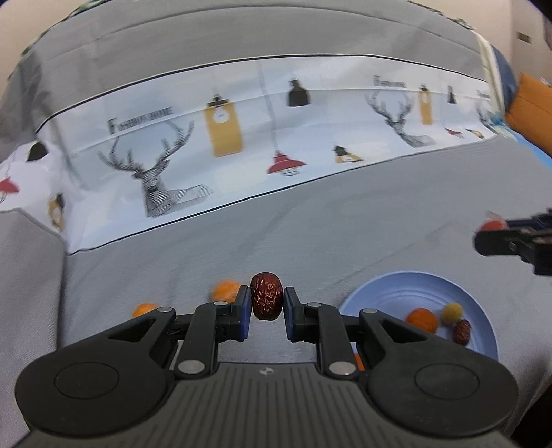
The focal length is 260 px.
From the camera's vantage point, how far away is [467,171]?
0.468 m

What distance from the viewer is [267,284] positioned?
14.7cm

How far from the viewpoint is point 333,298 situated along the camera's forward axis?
0.281 meters

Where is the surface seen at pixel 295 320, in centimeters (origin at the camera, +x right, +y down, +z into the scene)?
(1.1, 3.8, 10.2)

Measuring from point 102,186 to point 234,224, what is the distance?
0.955 feet

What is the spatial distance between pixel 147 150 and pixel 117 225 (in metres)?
0.156

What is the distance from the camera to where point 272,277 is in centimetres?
15.1

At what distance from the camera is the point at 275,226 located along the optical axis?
0.372 m

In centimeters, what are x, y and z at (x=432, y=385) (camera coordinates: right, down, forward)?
(4.1, 3.9, 4.6)

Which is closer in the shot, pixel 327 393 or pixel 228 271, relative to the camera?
pixel 327 393

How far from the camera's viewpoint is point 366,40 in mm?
477

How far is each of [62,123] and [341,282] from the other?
0.554m

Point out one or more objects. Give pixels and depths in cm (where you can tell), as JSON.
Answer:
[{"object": "orange cushion", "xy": [531, 110]}, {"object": "blue plate", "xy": [396, 293], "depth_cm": 26.3}, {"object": "orange fruit", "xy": [421, 318], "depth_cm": 21.3}, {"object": "small yellow fruit", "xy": [452, 312], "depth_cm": 22.0}, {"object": "wrinkled dark red date", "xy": [266, 295], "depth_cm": 14.2}]

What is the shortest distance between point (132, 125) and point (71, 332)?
37.2cm

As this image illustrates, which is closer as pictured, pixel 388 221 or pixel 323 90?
pixel 388 221

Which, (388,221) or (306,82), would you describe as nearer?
(388,221)

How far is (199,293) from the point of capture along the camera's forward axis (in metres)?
0.292

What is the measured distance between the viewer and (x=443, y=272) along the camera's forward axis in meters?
0.284
